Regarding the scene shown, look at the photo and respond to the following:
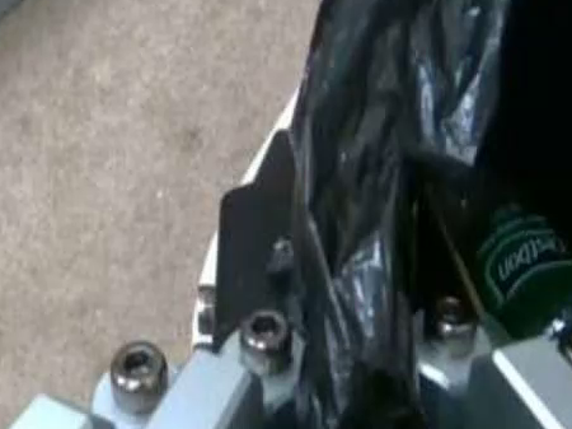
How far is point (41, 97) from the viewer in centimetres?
47.0

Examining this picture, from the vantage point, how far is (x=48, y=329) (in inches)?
15.51

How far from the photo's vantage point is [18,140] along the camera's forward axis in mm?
454

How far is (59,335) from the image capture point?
1.287ft

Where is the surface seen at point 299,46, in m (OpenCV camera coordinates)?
(0.009, -0.098, 0.483)

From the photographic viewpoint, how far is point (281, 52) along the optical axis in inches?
18.92

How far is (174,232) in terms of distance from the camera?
42.0 cm

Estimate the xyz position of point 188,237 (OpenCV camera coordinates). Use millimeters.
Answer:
(-67, 12, 418)

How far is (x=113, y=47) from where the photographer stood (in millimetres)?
490

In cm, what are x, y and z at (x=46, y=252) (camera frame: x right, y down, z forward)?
(-16.6, 2.0, 41.6)

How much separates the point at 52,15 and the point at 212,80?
0.503ft

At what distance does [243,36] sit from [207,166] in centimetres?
9.8

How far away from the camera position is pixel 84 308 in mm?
399

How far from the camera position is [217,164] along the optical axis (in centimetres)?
43.9

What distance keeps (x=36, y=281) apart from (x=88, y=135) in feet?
0.307
